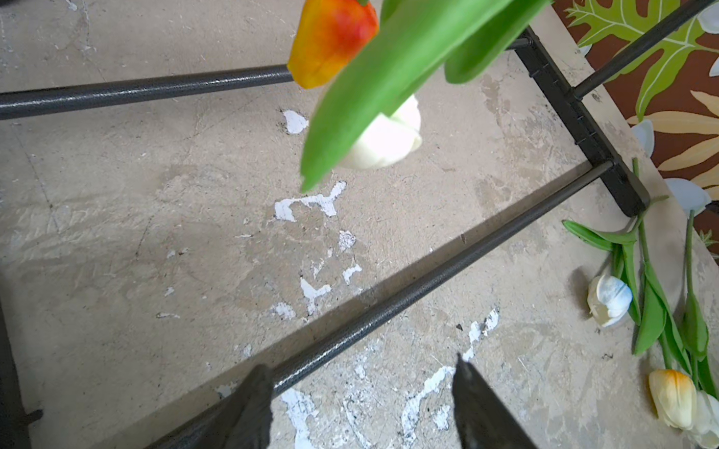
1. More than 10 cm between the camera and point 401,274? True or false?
true
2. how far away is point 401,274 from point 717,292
about 48 cm
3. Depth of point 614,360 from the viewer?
about 33 cm
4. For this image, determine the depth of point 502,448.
about 7 cm
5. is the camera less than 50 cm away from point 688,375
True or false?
true
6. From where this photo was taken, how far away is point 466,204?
about 32 cm
